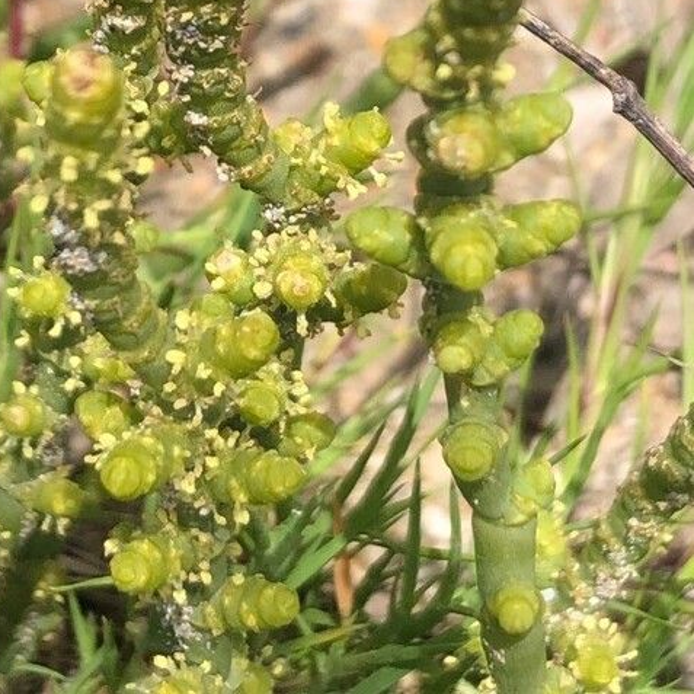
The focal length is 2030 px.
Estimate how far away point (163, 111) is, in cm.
13.0
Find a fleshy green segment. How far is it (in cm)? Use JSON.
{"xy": [213, 35], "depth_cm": 11.8}
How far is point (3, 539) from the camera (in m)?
0.159
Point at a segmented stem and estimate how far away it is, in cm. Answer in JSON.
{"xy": [648, 501], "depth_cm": 14.1}
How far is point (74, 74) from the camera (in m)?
0.104
